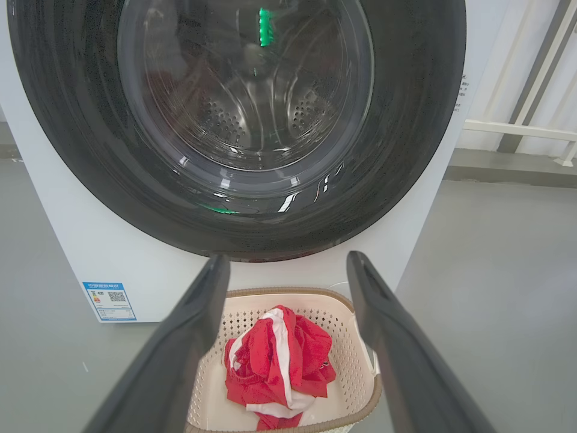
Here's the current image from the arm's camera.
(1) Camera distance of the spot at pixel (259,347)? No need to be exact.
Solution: 42 cm.
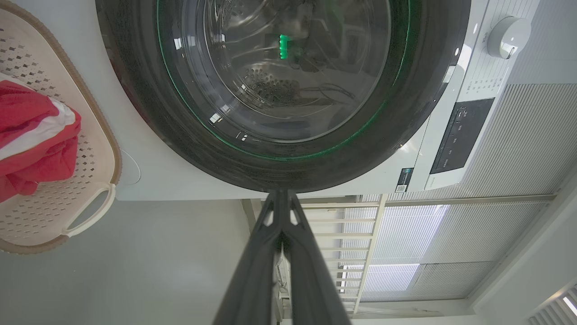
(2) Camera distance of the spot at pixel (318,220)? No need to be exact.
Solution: 184 cm.
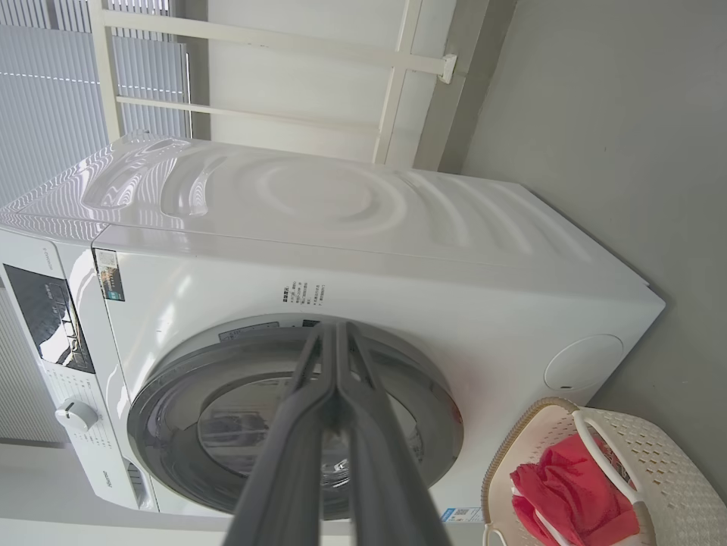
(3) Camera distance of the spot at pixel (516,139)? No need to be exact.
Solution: 100 cm.
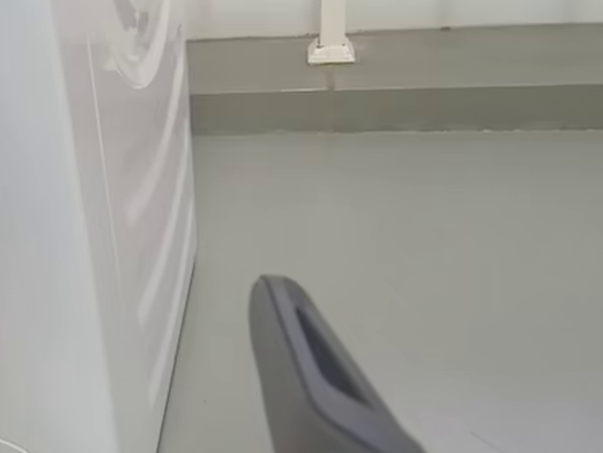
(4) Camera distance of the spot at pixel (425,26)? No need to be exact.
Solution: 148 cm.
